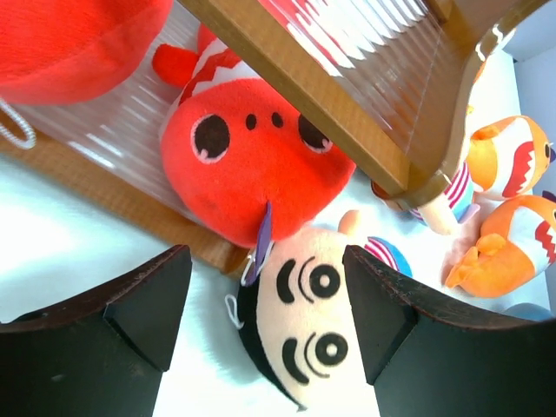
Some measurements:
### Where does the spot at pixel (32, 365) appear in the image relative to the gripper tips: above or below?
Below

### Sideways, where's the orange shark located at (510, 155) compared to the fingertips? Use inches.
Right 12.3 in

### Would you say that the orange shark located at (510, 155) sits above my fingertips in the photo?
Yes

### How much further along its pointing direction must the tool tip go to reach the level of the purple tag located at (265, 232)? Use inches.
Approximately 0.7 in

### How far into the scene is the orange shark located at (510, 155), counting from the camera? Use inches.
Approximately 17.7 in

